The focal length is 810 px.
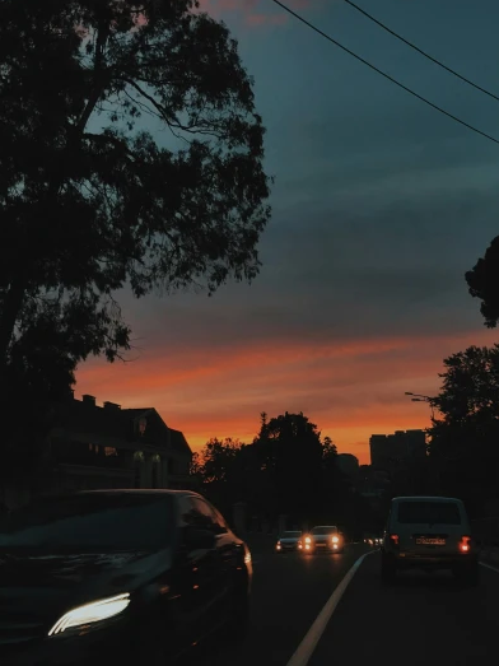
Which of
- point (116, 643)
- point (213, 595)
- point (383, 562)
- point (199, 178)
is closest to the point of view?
point (116, 643)

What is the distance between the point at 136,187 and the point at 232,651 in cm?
1309

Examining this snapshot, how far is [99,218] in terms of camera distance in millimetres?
17854

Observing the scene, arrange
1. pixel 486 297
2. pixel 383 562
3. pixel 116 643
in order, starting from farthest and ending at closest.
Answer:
pixel 486 297
pixel 383 562
pixel 116 643

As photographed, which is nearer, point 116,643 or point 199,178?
point 116,643

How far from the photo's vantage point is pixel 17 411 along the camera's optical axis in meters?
18.2

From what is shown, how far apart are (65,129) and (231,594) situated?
12.0m

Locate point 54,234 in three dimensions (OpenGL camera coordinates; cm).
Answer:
(-387, 194, -1630)

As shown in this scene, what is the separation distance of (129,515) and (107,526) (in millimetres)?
244

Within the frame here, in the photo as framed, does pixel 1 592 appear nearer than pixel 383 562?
Yes

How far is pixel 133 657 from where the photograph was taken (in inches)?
198

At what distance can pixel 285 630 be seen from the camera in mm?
9088

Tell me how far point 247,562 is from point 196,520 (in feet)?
5.58

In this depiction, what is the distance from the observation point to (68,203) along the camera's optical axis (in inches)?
662

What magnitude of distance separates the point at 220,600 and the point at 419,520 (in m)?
8.31

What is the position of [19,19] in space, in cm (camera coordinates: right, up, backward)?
(-479, 653, -1736)

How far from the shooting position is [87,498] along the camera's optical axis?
23.5ft

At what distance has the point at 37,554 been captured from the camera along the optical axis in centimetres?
586

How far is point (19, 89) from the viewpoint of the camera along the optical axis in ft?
54.9

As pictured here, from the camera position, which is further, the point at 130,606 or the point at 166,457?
the point at 166,457

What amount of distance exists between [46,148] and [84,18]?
4748 millimetres

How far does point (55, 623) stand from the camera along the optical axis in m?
4.75

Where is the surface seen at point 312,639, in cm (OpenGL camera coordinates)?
(66, -323, -845)
